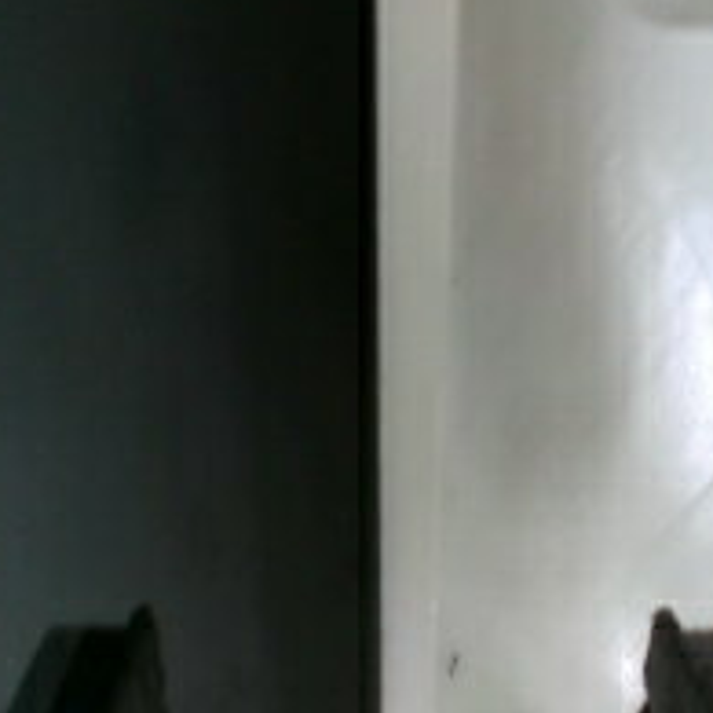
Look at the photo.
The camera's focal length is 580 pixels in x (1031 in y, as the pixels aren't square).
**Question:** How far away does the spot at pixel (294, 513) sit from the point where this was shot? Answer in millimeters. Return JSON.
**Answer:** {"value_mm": 105}

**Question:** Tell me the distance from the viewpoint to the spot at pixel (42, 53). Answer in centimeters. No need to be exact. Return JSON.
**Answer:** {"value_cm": 8}

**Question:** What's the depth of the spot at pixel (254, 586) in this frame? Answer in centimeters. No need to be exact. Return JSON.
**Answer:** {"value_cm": 11}

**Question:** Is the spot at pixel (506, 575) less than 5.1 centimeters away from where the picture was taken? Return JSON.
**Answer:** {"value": false}

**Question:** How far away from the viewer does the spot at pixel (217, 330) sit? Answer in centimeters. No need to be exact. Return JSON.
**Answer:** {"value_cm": 9}

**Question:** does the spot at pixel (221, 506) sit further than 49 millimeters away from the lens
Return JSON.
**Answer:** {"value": true}

